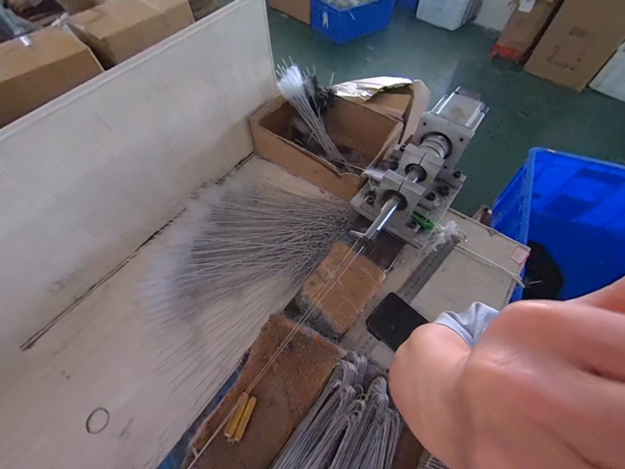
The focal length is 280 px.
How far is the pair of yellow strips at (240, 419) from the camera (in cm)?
36.7
